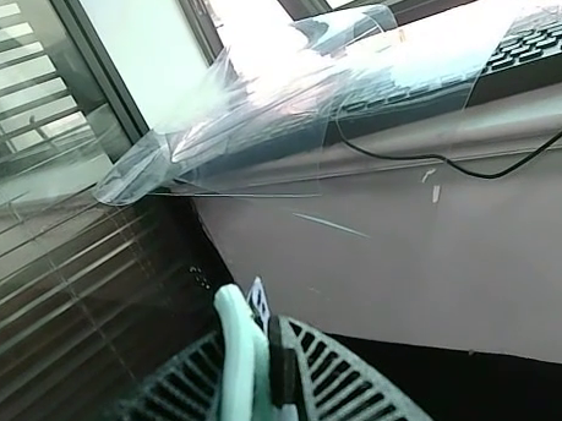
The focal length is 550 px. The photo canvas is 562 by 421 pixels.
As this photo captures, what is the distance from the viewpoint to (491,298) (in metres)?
0.539

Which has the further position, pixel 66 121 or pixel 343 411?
pixel 66 121

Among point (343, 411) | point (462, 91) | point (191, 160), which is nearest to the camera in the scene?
point (343, 411)

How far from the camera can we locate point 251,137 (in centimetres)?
58.6

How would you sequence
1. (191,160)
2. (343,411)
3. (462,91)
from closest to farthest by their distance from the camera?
1. (343,411)
2. (462,91)
3. (191,160)

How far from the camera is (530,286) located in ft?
1.647

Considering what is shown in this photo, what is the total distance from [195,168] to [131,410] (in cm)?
53.2

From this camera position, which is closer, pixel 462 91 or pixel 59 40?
pixel 462 91

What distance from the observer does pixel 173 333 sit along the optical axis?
0.743m

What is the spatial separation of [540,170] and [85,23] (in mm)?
518

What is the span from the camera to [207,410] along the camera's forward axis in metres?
0.103

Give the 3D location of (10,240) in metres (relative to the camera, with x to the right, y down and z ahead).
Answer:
(-0.294, 0.033, 0.608)

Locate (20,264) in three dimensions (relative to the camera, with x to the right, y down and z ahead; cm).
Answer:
(-28.6, 6.0, 61.3)

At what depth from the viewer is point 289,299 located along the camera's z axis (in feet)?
2.474

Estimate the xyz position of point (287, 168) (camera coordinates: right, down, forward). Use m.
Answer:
(0.006, -0.044, 0.579)

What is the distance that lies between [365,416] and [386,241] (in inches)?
19.39

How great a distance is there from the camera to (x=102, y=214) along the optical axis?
68.4 centimetres

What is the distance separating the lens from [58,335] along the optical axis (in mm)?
638

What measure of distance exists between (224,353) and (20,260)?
565 mm

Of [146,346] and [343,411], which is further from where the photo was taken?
[146,346]

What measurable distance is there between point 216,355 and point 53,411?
59.7 centimetres

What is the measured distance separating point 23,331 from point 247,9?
51.8 centimetres

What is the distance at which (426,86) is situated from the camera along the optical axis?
0.487m
